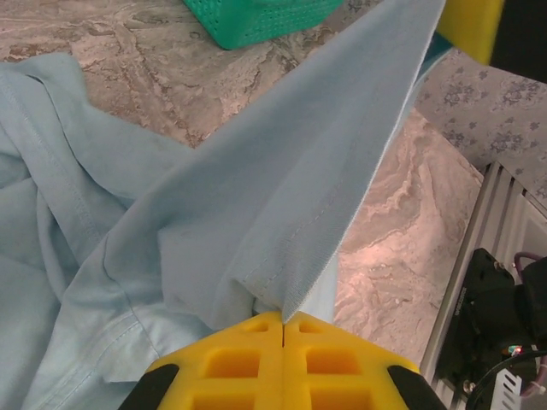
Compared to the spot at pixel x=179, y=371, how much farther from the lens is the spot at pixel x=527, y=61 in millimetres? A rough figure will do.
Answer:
60
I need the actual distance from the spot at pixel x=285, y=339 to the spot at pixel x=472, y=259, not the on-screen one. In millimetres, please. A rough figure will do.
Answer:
457
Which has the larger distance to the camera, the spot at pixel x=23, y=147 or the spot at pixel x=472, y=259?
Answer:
spot at pixel x=472, y=259
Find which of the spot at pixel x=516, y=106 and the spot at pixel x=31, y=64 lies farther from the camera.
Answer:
spot at pixel x=516, y=106
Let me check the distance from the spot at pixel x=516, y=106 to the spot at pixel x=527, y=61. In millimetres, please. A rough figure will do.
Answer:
503
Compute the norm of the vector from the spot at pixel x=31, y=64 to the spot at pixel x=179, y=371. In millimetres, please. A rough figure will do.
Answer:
326
